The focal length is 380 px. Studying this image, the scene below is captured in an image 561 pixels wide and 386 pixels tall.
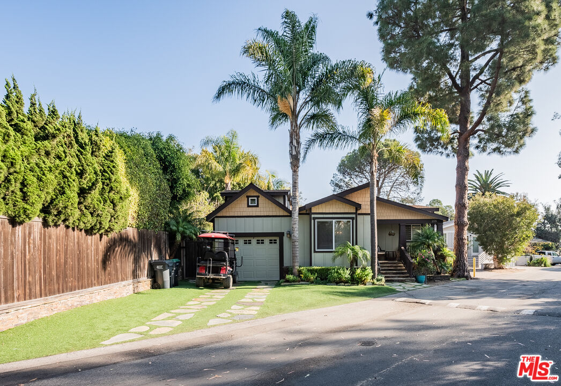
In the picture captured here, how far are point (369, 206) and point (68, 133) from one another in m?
13.8

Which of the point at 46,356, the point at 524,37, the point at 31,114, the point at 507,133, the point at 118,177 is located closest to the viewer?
the point at 46,356

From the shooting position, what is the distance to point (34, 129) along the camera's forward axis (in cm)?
880

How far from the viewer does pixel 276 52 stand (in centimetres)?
1576

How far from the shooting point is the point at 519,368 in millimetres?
5180

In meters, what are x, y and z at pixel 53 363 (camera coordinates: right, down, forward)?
(-3.33, 2.50, 5.59)

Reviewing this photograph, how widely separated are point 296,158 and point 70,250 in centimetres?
934

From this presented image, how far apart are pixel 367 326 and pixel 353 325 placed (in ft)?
0.99

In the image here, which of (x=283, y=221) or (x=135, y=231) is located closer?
(x=135, y=231)

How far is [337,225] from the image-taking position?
18.1 m

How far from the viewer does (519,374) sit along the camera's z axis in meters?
4.94

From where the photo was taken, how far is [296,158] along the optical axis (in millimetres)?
16203

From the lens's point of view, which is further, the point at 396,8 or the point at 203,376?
the point at 396,8

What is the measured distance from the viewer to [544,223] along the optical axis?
5238cm

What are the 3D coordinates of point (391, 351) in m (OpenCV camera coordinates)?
(1.77, 2.52, 6.05)

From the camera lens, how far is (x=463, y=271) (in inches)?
778

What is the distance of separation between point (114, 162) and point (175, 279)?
5772 mm

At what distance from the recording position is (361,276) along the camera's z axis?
15.5 metres

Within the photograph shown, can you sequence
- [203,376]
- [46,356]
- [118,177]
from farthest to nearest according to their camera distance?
[118,177] → [46,356] → [203,376]

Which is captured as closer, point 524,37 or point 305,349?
point 305,349

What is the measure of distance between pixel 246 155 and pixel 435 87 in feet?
43.8

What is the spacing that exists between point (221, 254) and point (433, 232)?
10.0 metres

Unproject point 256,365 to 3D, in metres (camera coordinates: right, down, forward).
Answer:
(-0.34, 2.46, 5.41)
